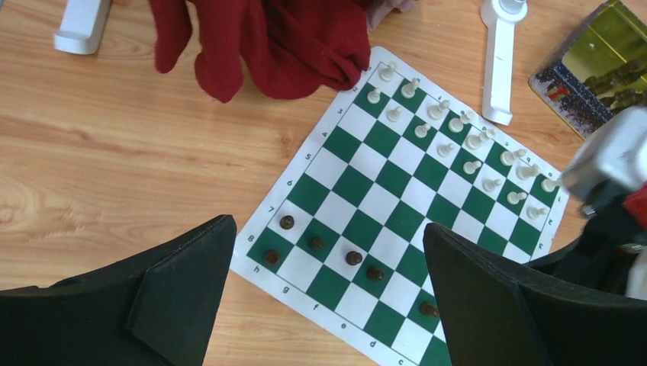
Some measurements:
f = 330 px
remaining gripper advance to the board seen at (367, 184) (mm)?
Close to 170 millimeters.
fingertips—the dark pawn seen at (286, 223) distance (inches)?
Something like 7.9 inches.
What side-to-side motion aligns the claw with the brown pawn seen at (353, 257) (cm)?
About 2.5 centimeters right.
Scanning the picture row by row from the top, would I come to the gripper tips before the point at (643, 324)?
Yes.
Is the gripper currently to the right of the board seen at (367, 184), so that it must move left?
no
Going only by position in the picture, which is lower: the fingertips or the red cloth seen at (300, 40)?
The fingertips are lower in the picture.
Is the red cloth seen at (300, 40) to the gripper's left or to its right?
Hmm, left.
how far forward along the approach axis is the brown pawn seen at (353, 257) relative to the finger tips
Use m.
Approx. 0.088 meters.
